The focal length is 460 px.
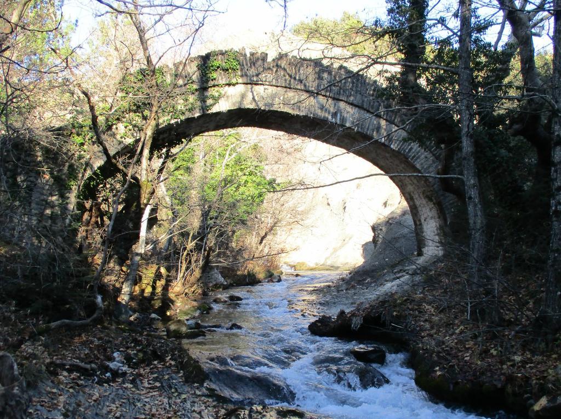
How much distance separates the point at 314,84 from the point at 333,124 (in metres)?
0.98

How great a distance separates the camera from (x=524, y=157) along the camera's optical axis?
992 centimetres

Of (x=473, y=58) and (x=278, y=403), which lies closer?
(x=278, y=403)

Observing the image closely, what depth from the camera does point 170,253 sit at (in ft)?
48.0

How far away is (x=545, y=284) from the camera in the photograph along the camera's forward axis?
586 cm

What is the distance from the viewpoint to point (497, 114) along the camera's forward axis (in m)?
8.98

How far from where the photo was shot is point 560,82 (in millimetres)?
5910

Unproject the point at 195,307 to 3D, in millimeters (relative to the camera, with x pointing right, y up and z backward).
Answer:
(-2225, -2561, -12031)

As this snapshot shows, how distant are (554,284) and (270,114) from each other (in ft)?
21.9

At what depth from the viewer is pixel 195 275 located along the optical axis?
46.4 ft

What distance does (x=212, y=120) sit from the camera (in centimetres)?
1038

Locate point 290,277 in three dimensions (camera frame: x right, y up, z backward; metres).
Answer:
(0.48, -3.22, -21.69)

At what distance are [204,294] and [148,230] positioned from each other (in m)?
3.28

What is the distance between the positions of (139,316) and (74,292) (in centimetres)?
286

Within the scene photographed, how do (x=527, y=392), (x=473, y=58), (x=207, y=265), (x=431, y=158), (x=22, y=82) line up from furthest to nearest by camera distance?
(x=207, y=265), (x=431, y=158), (x=473, y=58), (x=22, y=82), (x=527, y=392)

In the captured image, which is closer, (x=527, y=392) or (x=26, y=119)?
(x=527, y=392)

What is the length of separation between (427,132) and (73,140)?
23.5 feet

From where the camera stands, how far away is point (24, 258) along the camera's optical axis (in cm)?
672

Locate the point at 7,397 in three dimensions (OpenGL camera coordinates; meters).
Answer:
(-1.98, -1.37, -3.35)

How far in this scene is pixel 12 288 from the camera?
22.1ft

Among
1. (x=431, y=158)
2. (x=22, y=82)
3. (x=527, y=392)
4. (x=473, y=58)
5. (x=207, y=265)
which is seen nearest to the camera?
(x=527, y=392)

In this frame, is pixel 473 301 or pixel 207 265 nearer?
pixel 473 301

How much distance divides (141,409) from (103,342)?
201 cm
